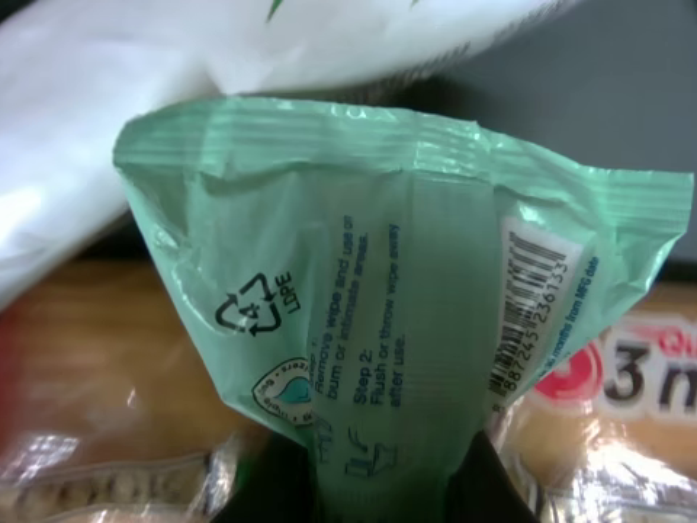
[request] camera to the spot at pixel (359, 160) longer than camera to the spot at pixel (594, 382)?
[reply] No
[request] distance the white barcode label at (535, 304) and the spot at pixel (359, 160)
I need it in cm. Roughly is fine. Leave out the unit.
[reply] 3
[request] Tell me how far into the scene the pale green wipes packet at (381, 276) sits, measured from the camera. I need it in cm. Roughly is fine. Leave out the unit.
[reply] 6
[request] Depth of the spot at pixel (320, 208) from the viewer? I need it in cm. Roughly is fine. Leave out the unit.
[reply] 6
